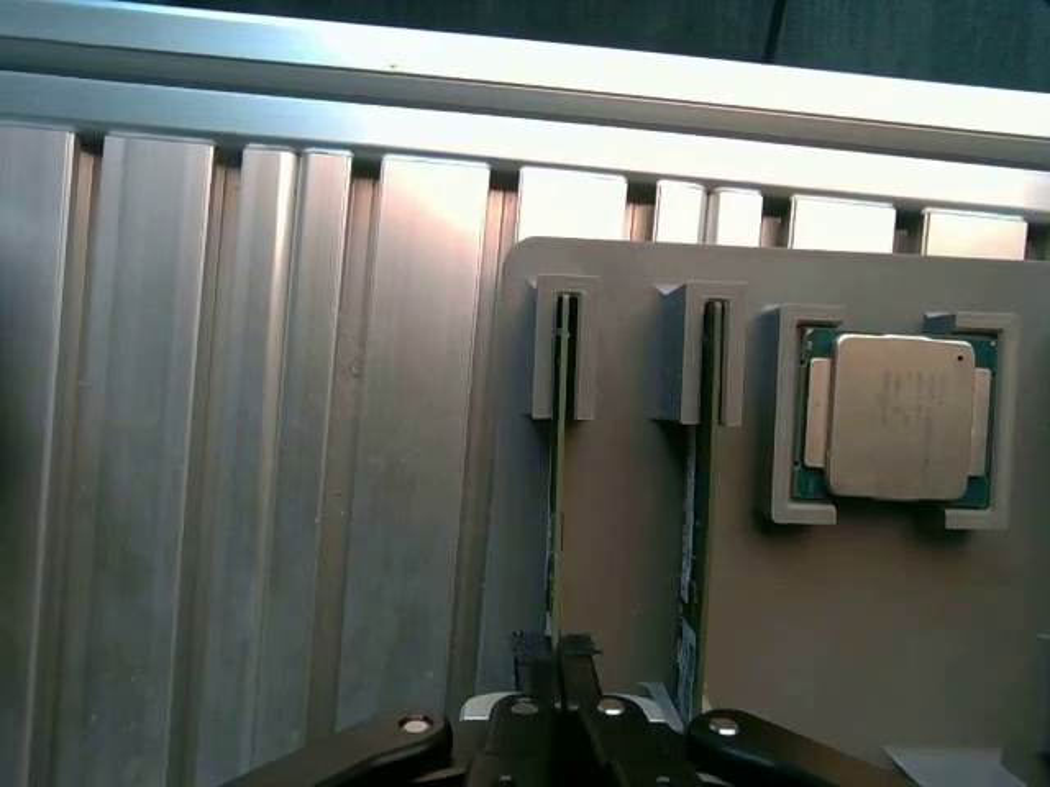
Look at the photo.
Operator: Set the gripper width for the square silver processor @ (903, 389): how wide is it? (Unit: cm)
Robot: I'd put it at 3.8 centimetres.
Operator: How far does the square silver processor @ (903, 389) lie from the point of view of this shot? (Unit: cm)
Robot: Roughly 16.7 centimetres from the viewpoint.
